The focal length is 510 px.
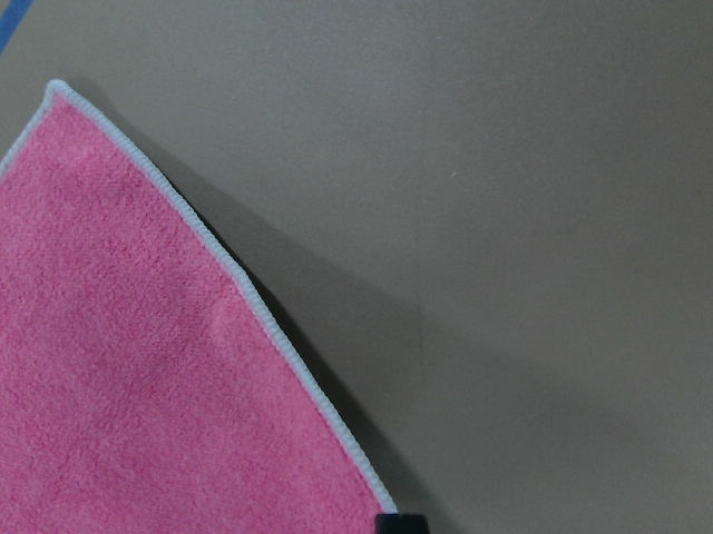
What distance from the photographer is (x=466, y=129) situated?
0.194 m

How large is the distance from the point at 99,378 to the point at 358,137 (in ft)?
0.503

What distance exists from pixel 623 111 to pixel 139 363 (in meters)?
0.214

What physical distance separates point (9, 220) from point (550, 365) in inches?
9.63

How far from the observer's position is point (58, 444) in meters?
0.232

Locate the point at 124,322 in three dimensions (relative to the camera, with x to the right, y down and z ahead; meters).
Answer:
(-0.101, 0.025, 0.222)

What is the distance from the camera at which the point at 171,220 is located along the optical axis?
0.723ft

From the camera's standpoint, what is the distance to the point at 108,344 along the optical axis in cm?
22.4

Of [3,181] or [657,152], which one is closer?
[657,152]

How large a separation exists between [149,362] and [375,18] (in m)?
0.169

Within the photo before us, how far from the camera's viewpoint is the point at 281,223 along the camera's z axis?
21.4cm

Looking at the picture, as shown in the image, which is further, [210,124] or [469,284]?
[210,124]

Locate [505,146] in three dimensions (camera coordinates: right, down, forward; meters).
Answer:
(0.055, -0.044, 0.191)

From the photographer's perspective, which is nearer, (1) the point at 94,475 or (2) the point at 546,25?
(2) the point at 546,25

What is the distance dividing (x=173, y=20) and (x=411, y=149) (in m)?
0.118

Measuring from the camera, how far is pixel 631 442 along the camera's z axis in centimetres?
18.8

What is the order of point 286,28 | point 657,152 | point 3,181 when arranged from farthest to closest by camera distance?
point 3,181 → point 286,28 → point 657,152

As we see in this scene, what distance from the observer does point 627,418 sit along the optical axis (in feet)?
0.617

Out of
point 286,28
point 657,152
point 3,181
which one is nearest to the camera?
point 657,152

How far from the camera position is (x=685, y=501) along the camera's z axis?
18.5cm

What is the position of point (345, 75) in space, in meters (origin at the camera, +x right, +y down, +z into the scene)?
(-0.004, -0.075, 0.204)

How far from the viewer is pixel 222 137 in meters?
0.218
